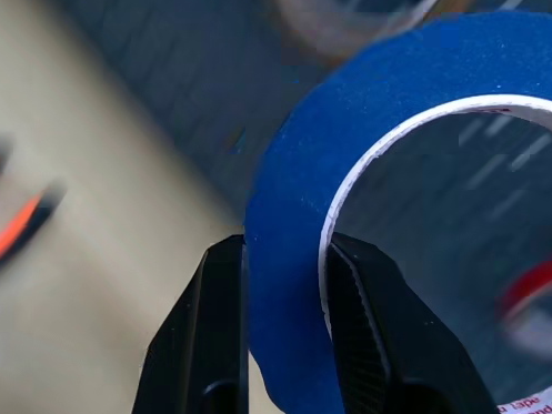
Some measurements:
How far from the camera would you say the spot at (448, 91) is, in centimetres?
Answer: It's 9.3 cm away.
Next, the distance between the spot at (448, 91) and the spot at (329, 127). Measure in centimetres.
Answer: About 2.6 cm, straight-line.
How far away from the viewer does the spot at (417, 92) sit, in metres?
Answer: 0.093 m from the camera.
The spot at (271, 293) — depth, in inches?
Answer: Depth: 3.6 in.
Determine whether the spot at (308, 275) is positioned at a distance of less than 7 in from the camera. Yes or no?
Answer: yes
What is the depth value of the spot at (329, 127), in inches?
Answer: Looks like 3.7 in.
